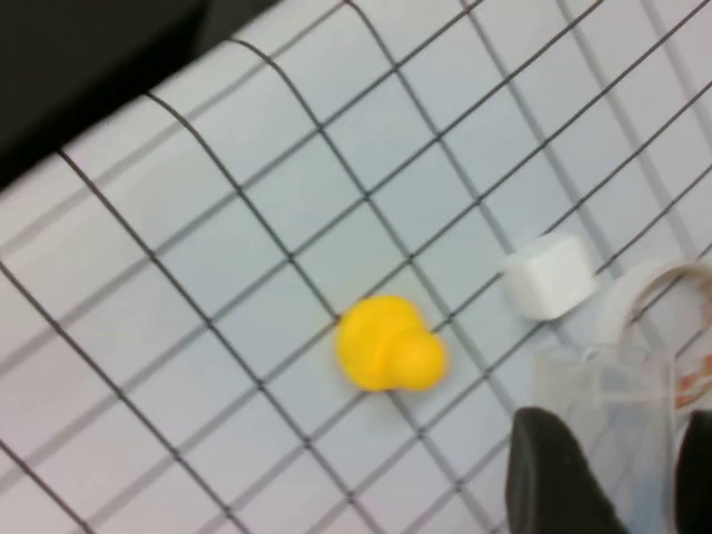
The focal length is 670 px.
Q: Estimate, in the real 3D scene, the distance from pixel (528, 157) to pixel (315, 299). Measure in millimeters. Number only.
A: 172
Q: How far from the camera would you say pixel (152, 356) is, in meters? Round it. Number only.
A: 0.36
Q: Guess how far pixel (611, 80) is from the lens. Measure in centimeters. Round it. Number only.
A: 46
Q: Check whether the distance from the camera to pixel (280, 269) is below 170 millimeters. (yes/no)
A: No.
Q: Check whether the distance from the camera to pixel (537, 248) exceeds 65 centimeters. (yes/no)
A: No.
